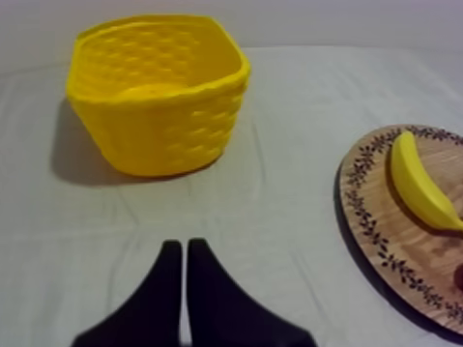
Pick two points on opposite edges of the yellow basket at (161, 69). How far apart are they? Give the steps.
Actual size ≈ 17.8 cm
Opposite edges: (68, 95), (242, 95)
Size in pixels = 242 - 68 = 174 px
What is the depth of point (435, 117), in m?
0.500
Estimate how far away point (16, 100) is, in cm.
61.1
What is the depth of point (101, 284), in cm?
32.7
